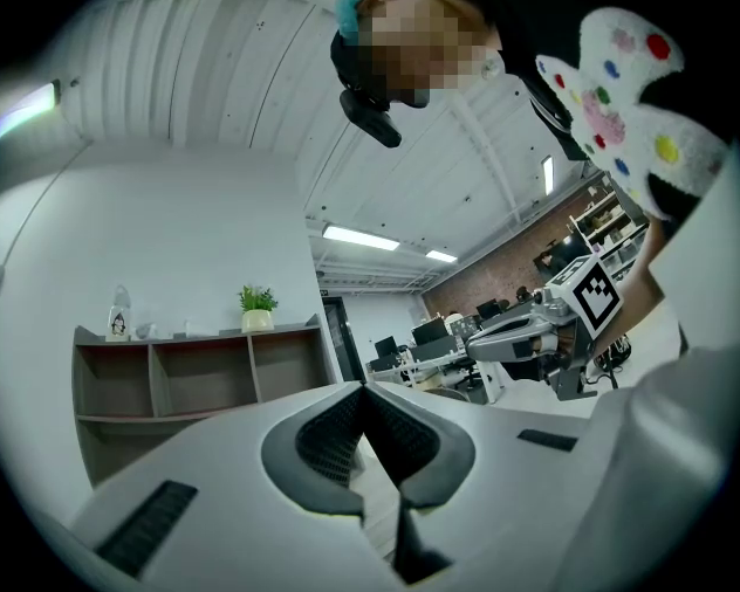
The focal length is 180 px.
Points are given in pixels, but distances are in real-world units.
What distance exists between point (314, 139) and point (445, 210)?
2.395 m

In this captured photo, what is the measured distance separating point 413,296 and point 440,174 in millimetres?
3957

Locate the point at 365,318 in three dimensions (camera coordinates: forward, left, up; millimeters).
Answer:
(4421, 103, -577)

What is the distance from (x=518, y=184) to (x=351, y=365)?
5160 mm

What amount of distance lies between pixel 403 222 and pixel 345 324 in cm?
257.1

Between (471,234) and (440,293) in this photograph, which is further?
(440,293)

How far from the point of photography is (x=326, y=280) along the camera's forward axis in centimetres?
380.6

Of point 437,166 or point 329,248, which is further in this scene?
point 329,248

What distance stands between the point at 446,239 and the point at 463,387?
10.256 ft

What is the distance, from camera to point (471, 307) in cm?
480.2

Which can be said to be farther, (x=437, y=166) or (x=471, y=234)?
(x=471, y=234)

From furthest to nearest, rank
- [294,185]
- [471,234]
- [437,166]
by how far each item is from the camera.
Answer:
1. [471,234]
2. [437,166]
3. [294,185]

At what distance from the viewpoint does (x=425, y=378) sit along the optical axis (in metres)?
2.757

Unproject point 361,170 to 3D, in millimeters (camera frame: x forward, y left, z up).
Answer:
(1735, 96, 1415)

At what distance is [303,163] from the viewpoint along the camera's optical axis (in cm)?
144.2

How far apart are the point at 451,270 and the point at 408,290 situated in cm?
148.7

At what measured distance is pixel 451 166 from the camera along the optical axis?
195.0 cm

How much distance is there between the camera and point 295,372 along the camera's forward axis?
63.6 cm

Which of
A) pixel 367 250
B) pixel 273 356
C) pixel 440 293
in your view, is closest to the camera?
pixel 273 356

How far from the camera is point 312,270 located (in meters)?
0.911

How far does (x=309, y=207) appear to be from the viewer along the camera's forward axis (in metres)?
1.986

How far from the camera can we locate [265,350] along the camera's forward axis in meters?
0.607

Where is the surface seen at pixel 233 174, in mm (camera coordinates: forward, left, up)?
(851, 897, 801)
